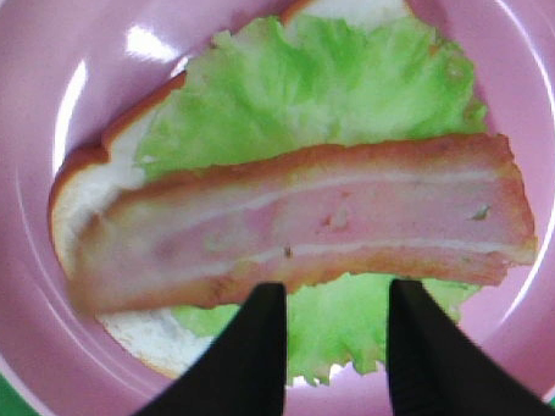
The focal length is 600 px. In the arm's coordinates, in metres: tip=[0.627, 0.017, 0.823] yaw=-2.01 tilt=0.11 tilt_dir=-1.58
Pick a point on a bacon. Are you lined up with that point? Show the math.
Bacon: at (314, 222)
Where the gripper would land: (310, 213)
Gap right in the image ≈ 0.001 m
Gap up in the image ≈ -0.003 m
Image right, in the arm's axes = (cos(yaw), sin(yaw)) = (cos(-2.01), sin(-2.01)) = (-0.425, -0.905)
Image up, in the arm's axes = (-sin(yaw), cos(yaw)) = (0.905, -0.425)
Move = gap right × image right + gap up × image up = 0.001 × (-0.425, -0.905) + (-0.003) × (0.905, -0.425) = (-0.003, 0.000) m
New position = tip + move = (0.627, 0.017) + (-0.003, 0.000) = (0.624, 0.017) m
Distance to move = √((-0.003)² + 0.000²) = 0.003 m
Lined up (within 0.02 m)? 0.003 < 0.02, so yes
